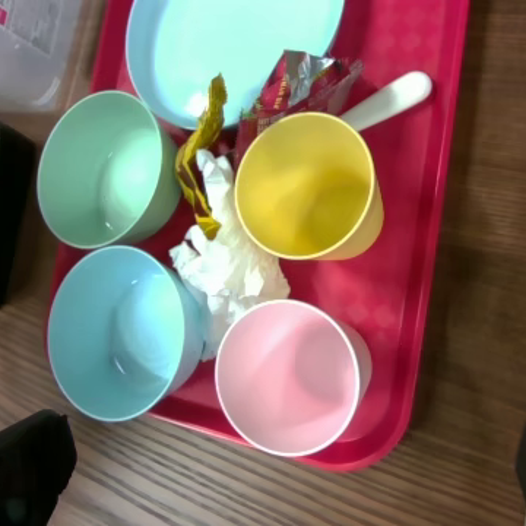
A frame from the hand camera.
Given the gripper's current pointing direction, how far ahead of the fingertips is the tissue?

191 millimeters forward.

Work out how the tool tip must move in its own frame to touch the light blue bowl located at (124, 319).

Shift 133 millimeters to the left, 126 millimeters down and 251 millimeters forward.

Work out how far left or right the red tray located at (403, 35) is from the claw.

About 75 millimeters to the right.

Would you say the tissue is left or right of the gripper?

Left.

